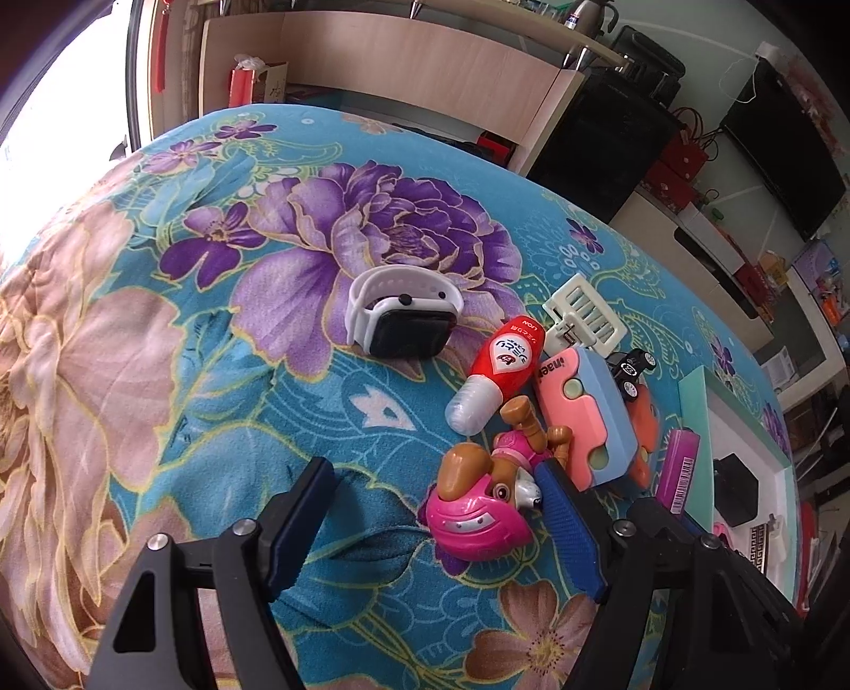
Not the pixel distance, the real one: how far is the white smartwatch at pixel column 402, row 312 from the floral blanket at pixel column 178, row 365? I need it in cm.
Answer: 10.5 cm
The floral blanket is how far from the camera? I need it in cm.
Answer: 11.4 cm
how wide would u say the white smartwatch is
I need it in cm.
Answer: 4.8 cm
